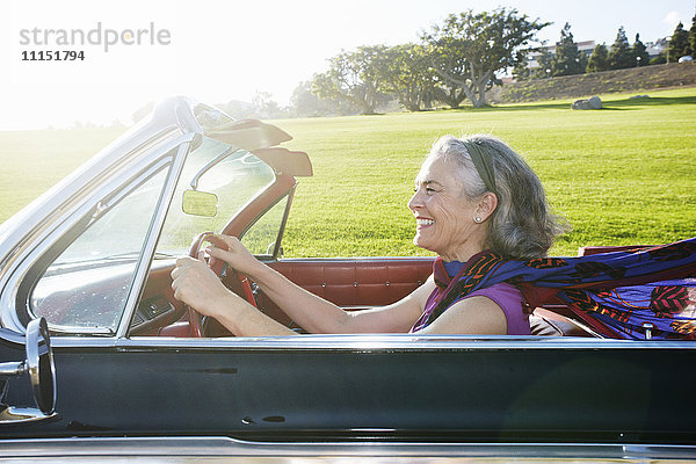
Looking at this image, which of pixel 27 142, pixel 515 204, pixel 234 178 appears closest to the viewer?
pixel 515 204

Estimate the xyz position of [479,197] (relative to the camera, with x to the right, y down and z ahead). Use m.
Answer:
(0.47, -0.12, 2.01)

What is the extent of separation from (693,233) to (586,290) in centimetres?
823

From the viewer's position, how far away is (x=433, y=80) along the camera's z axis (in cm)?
5697

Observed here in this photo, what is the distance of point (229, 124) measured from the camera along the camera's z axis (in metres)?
1.69

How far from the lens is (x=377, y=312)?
7.80 feet

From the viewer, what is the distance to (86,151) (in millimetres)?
20688

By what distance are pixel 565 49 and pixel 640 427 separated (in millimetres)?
79037

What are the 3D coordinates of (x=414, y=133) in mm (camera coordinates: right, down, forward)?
(3070, -4512, 25734)

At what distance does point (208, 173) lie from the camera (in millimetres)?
2209

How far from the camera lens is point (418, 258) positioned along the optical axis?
306 cm

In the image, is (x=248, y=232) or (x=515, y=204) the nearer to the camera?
(x=515, y=204)

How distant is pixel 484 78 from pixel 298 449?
58175 millimetres

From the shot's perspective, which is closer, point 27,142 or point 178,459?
point 178,459

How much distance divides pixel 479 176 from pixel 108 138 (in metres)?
21.4

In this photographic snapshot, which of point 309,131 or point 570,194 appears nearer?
point 570,194

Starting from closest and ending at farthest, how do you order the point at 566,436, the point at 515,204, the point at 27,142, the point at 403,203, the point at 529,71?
1. the point at 566,436
2. the point at 515,204
3. the point at 403,203
4. the point at 27,142
5. the point at 529,71

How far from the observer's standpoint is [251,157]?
240cm

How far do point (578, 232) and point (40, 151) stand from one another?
20.7m

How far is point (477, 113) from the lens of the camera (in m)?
39.4

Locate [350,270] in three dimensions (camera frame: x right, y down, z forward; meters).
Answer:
(0.02, 0.21, 3.03)

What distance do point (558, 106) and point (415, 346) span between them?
43.0 m

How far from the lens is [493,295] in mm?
1712
